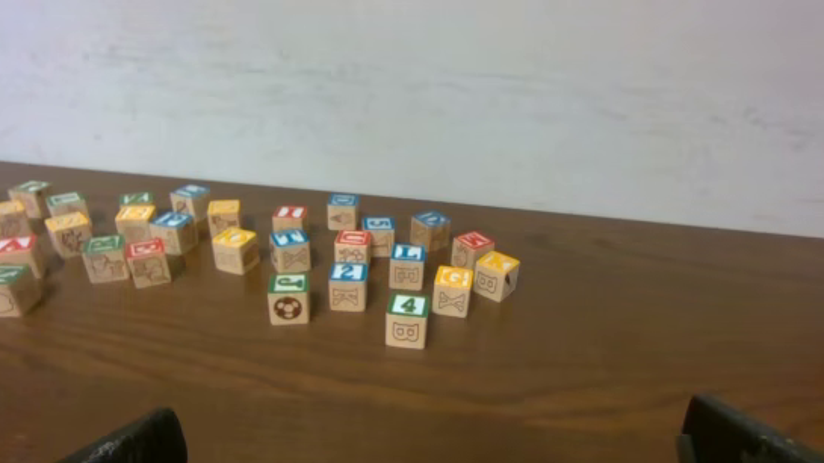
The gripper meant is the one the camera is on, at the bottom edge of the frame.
[request] Do I correct left or right to get aligned with the green block @ (284, 282)? Reply in plain English.
[reply] I'm going with left.
[request] distance left right from fingers to the cube @ (2, 288)? A rough figure will do. Reply in plain English.
[reply] 31 cm left, more or less.
[request] Along the gripper's forward direction, how far do the fingertips have left to the green block @ (284, 282)? A rough figure will do. Reply in plain English.
[reply] I'd say 28 cm.
